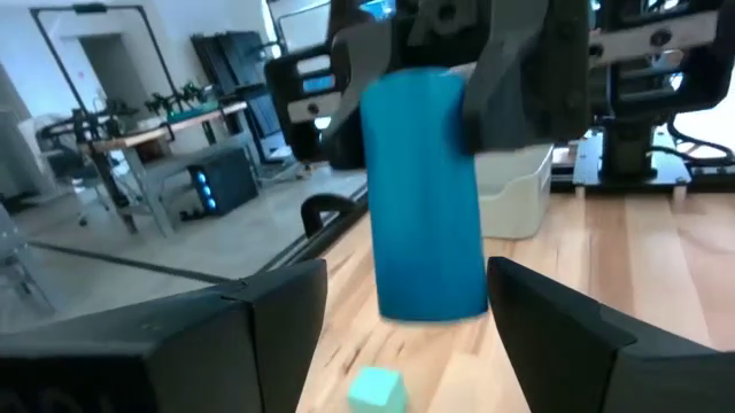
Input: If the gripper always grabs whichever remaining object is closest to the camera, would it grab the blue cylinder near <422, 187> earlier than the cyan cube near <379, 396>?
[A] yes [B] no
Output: A
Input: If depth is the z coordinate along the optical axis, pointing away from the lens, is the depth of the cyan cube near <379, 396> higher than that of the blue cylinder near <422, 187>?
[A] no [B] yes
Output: B
